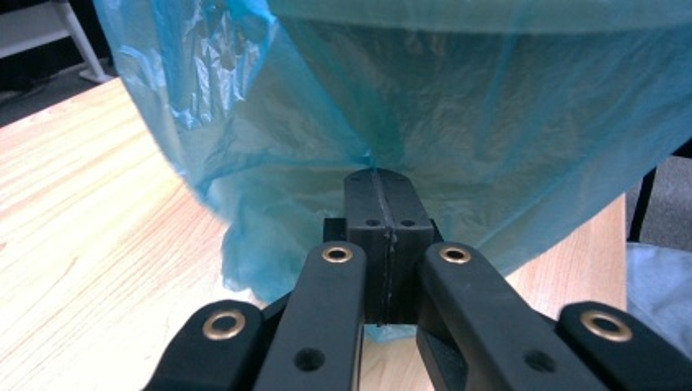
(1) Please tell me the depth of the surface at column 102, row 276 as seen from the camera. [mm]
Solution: 251 mm
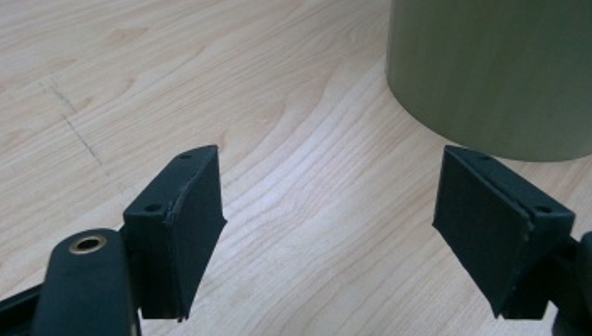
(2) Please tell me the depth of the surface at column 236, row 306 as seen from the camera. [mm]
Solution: 167 mm
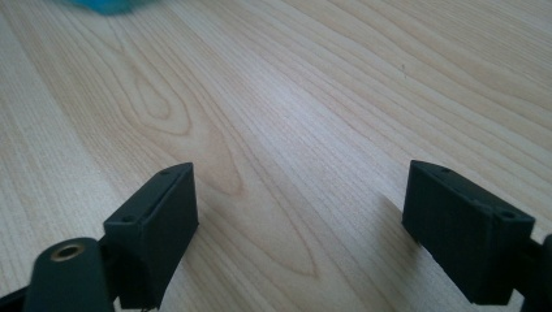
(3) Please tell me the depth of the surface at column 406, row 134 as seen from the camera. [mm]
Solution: 123 mm
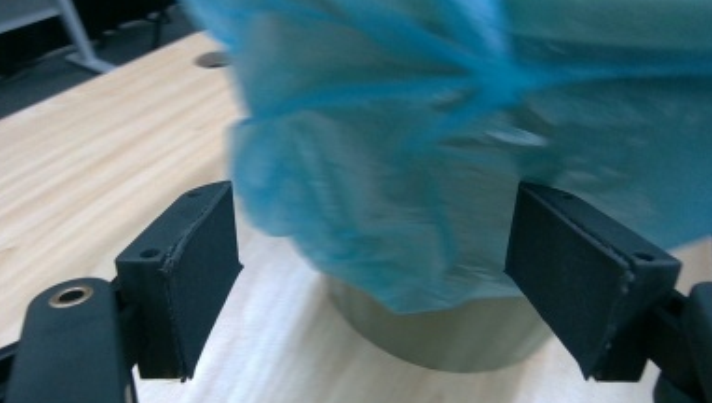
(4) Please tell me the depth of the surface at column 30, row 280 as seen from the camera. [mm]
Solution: 255 mm
